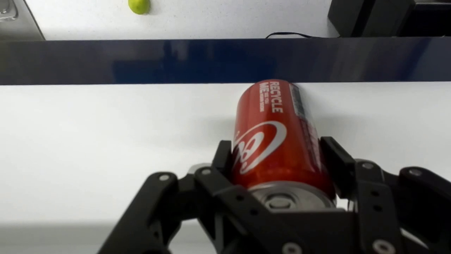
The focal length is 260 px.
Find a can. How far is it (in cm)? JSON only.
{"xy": [277, 168], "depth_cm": 12.5}
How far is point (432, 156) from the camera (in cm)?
26.1
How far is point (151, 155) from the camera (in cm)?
26.0
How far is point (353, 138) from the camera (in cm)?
24.1
